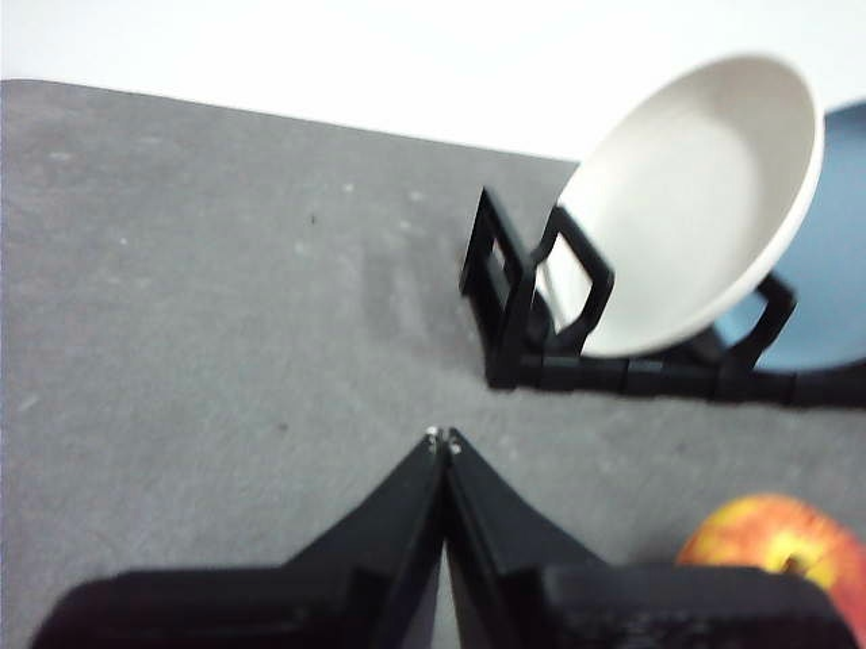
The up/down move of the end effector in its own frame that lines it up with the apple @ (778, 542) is 7.5 cm down.
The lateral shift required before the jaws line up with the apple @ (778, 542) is 11.7 cm right.
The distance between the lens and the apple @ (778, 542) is 21.5 cm.
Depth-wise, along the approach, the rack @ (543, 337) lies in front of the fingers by 23.8 cm.
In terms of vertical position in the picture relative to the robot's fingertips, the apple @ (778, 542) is further down.
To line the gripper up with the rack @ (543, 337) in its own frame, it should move 6.2 cm right and 6.8 cm down.
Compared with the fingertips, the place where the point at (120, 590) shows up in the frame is lower.
